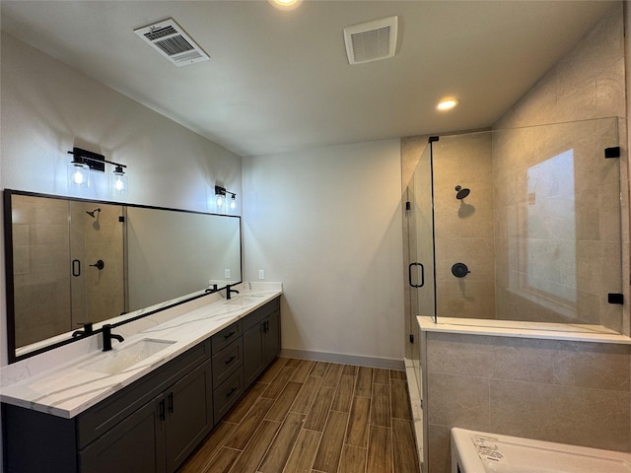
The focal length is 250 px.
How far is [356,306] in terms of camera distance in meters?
3.10

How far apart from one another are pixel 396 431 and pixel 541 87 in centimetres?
287

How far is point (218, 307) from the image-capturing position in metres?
2.62

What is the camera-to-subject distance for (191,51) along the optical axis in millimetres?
1478

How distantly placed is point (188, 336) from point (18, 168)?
54.5 inches

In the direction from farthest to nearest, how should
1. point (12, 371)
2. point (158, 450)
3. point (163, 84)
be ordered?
point (163, 84)
point (158, 450)
point (12, 371)

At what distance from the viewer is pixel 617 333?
136 centimetres

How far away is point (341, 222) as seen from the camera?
3145 mm

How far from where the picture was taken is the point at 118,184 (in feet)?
6.17

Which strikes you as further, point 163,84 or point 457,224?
point 457,224

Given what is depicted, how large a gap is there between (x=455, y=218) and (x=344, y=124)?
1549 millimetres

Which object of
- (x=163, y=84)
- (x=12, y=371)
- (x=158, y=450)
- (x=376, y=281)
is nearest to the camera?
(x=12, y=371)

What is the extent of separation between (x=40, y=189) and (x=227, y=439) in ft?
6.98

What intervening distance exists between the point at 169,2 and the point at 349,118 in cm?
161

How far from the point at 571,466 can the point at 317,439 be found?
1.51m

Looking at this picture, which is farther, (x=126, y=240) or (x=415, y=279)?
(x=415, y=279)

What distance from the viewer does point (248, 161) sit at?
348 cm

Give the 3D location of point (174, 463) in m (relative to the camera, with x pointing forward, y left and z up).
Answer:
(1.62, 0.91, -1.46)

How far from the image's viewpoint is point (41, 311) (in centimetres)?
141

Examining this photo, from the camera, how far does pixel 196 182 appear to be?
2701 mm

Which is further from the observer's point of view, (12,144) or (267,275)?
(267,275)

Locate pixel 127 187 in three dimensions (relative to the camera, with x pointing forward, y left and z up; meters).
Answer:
(1.97, 1.46, 0.38)

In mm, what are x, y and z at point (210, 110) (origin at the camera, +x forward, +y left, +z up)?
(2223, 925, 1108)
